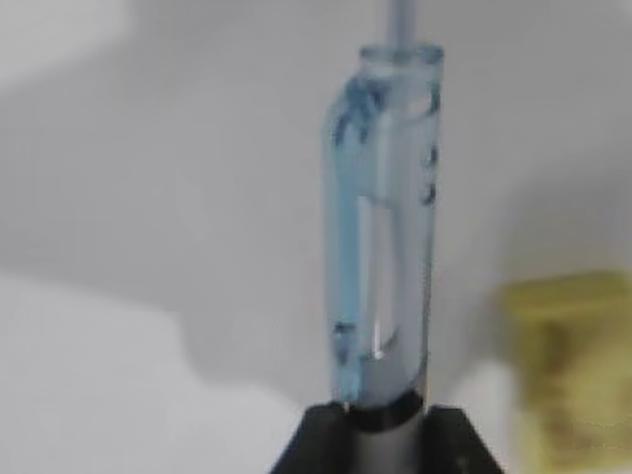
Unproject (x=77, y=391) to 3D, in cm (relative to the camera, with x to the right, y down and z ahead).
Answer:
(-4.1, 2.7, 13.9)

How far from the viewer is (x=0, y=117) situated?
124 mm

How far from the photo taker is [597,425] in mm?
133

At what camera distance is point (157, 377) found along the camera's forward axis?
5.47 inches

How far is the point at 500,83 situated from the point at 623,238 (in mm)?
36

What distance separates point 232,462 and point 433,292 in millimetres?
49

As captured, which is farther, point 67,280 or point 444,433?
point 67,280

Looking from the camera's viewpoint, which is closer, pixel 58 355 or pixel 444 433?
pixel 444 433

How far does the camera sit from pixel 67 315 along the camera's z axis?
0.135 meters

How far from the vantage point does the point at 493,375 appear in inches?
5.55

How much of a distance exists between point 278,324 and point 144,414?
29 millimetres

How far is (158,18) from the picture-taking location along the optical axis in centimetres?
12.0

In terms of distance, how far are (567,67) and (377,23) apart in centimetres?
3.1

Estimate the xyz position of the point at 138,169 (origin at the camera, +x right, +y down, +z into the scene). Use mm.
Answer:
(-28, -11, 127)

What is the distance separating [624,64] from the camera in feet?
0.406

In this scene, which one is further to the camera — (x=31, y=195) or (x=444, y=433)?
(x=31, y=195)

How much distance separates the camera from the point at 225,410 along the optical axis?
0.141m

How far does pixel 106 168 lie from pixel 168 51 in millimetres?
21

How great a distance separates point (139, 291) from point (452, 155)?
0.186ft

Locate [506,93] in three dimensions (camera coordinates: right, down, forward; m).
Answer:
(0.031, -0.023, 0.125)

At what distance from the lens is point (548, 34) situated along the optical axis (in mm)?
122
